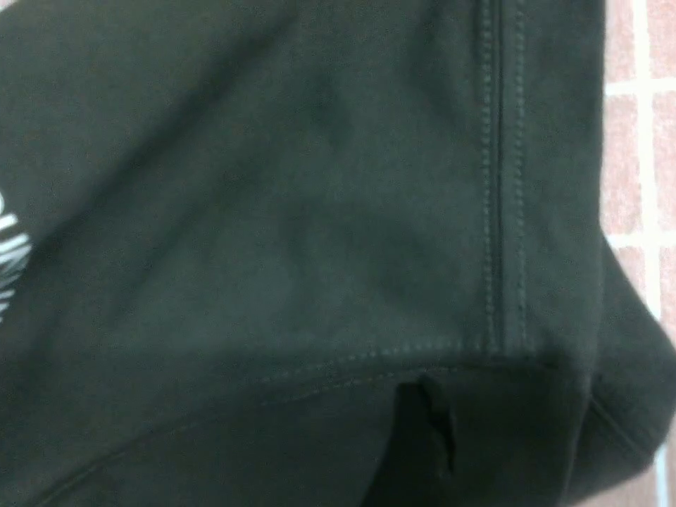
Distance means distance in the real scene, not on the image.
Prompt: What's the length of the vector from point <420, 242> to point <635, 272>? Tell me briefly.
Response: Approximately 6cm.

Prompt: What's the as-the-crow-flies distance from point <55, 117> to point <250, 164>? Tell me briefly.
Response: Close to 6cm.

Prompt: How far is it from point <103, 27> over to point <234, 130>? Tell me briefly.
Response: My estimate is 5cm.

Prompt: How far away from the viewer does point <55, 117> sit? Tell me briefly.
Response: Its depth is about 18cm.

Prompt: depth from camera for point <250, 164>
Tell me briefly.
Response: I'd estimate 18cm.

